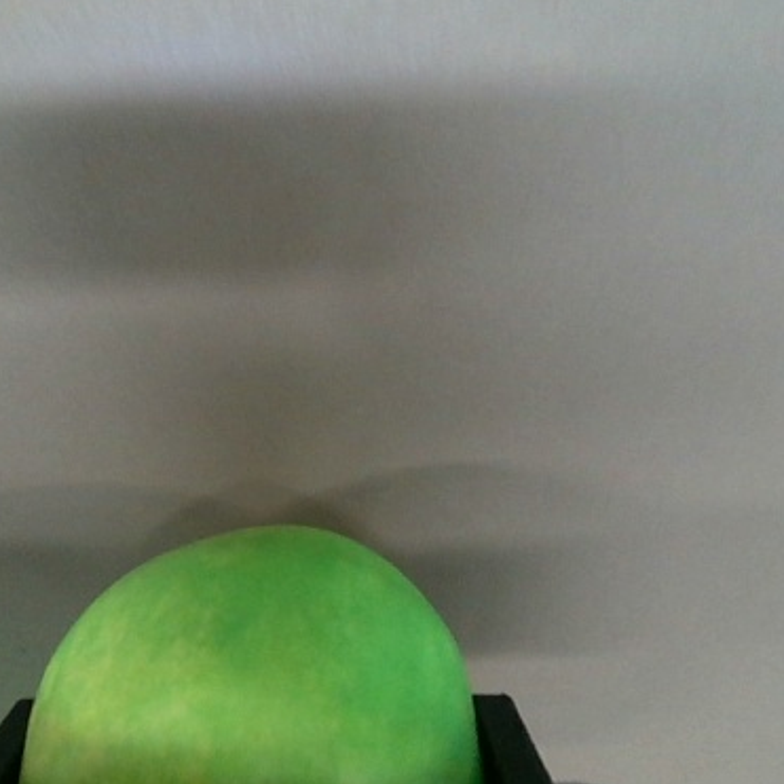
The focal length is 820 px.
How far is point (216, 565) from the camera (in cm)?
13.6
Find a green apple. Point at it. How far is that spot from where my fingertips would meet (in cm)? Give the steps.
Where the fingertips would meet: pixel (266, 721), depth ≈ 16.4 cm
Green apple: pixel (252, 757), depth ≈ 11.1 cm
Forward = object depth − fingertip depth = 11.1 − 16.4 = -5.3 cm
Right of the fingertips ≈ 0.2 cm
Down from the fingertips ≈ -1.4 cm
Distance = √(forward² + right² + down²) = √((-5.3)² + 0.2² + (-1.4)²) = 5.5 cm
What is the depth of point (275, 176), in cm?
14.4
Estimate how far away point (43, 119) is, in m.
0.14
